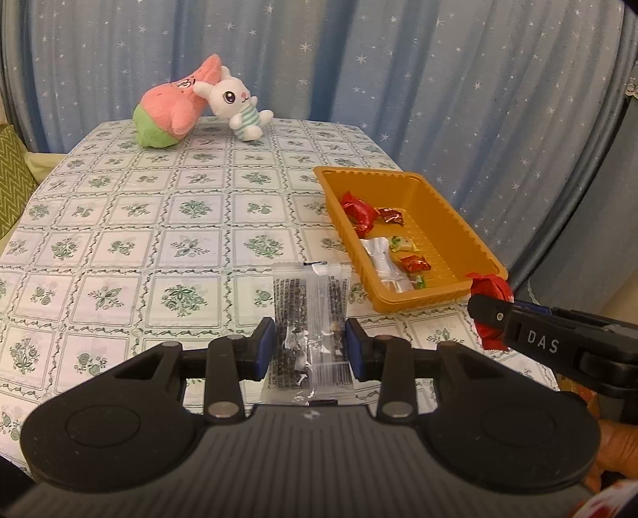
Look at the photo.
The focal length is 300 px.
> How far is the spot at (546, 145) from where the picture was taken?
85.3 centimeters
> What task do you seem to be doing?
I seem to be picking up small wrapped items and gathering them in a tray.
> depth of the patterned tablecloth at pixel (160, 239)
37.1 centimeters
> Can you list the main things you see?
I see two plush toys, an orange tray with wrapped items, a clear packet with dark contents, a patterned tablecloth, a curtain and gripper parts.
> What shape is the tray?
It is rectangular with rounded corners.
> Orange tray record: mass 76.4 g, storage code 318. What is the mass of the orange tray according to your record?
The orange tray's mass is 76.4 g.
